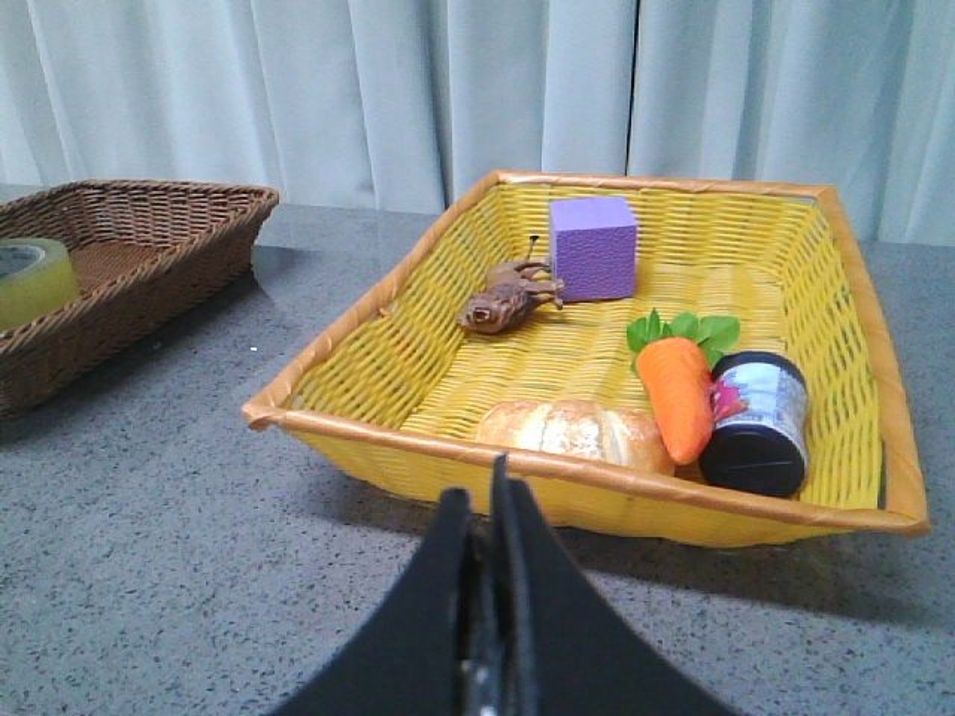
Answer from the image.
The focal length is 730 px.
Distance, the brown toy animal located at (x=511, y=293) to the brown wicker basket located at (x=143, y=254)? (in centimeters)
38.3cm.
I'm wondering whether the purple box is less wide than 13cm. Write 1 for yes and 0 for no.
1
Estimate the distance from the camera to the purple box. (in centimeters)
54.6cm.
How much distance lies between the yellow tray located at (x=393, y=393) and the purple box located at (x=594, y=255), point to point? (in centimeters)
19.7cm.
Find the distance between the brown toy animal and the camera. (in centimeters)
52.1cm.
